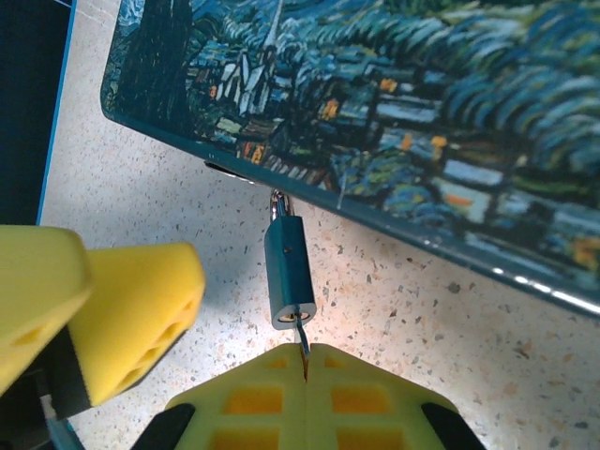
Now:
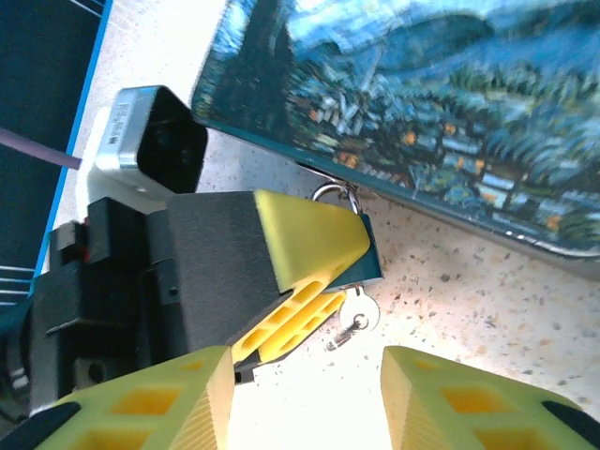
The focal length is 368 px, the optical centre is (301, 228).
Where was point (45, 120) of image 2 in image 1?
[21, 123]
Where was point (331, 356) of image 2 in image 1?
hidden
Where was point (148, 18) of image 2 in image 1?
[111, 0]
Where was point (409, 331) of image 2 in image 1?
[410, 359]
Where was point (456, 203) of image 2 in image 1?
moved
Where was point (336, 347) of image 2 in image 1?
hidden
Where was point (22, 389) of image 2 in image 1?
out of view
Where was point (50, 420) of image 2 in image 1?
on the gripper
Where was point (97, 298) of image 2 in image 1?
out of view
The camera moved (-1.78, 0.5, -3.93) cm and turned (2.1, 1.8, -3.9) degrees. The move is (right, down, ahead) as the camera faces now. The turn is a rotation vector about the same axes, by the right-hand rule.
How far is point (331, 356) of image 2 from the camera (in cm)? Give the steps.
Match in image 1: hidden, so can't triangulate
Depth ≈ 18.2 cm
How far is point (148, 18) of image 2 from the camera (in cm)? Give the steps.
Match in image 1: (111, 0)
Lens distortion: small
Corrected for the turn = (111, 0) rotated by (-2.1, -1.8, 3.9) degrees = (116, 2)
Disparity in x = 116 − 148 = -32 px
Pixels from centre = 116 − 301 = -185 px
Depth = (focal length × move right − pixels from centre × move ahead) ÷ disparity = (368 × (-1.78) − (-185) × (-3.93)) ÷ (-32) = (-655.04 − 727.05) ÷ (-32) = -1382.09 ÷ (-32) = 43.2 cm
